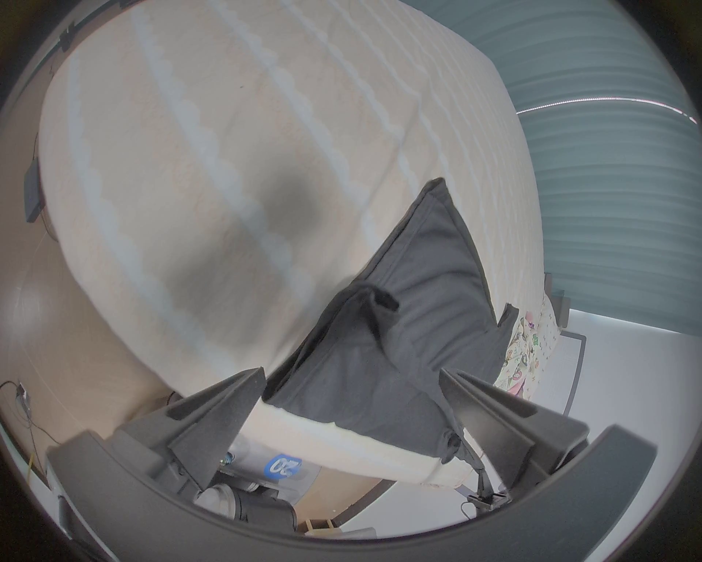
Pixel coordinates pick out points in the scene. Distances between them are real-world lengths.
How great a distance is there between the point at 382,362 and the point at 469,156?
32.6cm

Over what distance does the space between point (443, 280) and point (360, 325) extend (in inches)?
4.81

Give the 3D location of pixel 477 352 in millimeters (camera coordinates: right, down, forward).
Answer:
(254, 142, 324)

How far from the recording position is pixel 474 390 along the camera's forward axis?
0.207 feet

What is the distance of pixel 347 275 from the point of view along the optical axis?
151 millimetres

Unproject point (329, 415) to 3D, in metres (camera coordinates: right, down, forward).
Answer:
(-0.019, 0.125, 0.154)

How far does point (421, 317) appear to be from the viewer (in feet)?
0.651

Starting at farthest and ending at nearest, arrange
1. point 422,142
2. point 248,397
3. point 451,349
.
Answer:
point 451,349 > point 422,142 > point 248,397

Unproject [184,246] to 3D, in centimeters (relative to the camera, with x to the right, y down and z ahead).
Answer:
(-9.7, -2.0, 8.9)

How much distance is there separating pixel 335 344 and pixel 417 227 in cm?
13.5

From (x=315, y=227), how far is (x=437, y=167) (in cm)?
17.6

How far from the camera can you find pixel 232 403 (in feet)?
0.202

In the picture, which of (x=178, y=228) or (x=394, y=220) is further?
(x=394, y=220)

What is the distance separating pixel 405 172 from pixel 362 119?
0.065m

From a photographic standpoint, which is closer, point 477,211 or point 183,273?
point 183,273

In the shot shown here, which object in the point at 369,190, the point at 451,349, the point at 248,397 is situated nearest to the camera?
the point at 248,397

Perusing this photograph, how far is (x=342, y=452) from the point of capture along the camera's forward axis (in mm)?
180

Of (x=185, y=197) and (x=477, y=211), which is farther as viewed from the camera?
(x=477, y=211)

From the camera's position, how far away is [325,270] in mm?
140

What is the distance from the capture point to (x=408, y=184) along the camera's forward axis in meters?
0.173

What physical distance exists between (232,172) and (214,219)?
1.25 inches

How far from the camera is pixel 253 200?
10.6 cm

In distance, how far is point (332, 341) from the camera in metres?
0.146
